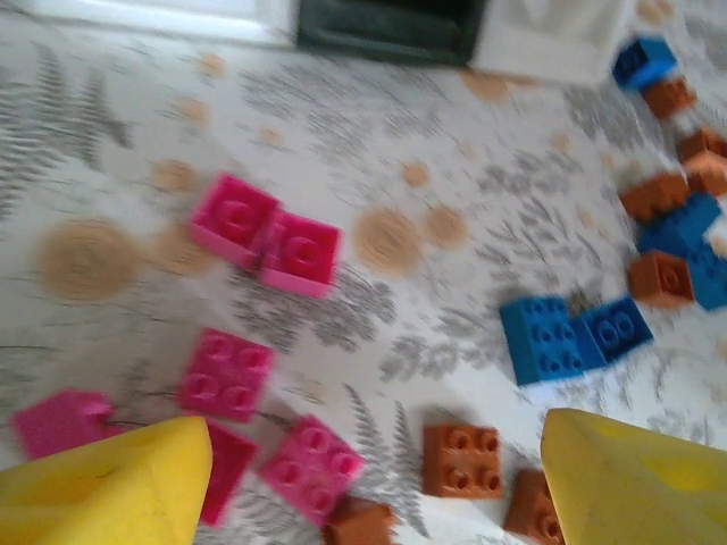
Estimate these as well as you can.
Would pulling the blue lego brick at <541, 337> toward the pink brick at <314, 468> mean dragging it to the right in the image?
no
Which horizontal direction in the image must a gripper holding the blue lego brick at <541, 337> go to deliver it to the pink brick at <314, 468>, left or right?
left
